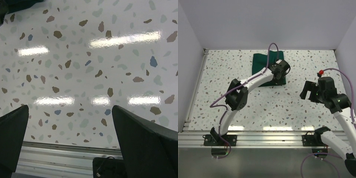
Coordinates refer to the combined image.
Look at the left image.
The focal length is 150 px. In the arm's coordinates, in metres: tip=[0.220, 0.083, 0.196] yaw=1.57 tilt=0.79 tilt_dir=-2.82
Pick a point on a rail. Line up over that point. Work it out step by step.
Rail: pixel (58, 156)
Going straight down, the gripper lands at: (96, 88)
Error right in the picture ≈ -0.098 m
Error up in the picture ≈ -0.185 m
Picture right, in the arm's axes = (cos(yaw), sin(yaw)) = (cos(1.57), sin(1.57)) = (0.001, 1.000)
Picture up, in the arm's axes = (-sin(yaw), cos(yaw)) = (-1.000, 0.001)
Move = error right × picture right + error up × picture up = -0.098 × (0.001, 1.000) + (-0.185) × (-1.000, 0.001) = (0.185, -0.098) m
Target = tip + move = (0.220, 0.083) + (0.185, -0.098) = (0.405, -0.015) m
Distance to move = √(0.185² + (-0.098)²) = 0.209 m
Already lined up (within 0.02 m)? 0.209 ≥ 0.02, so no
